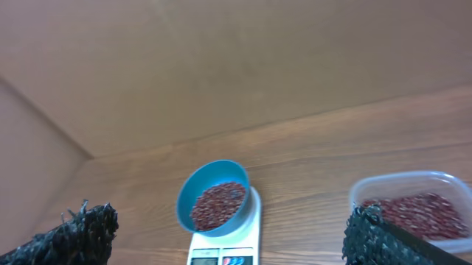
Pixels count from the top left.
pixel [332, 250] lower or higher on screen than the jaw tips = Lower.
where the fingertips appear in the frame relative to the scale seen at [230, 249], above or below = Above.
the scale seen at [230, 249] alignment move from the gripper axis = Left by 1 cm / down by 34 cm.
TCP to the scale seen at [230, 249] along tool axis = 26 cm.
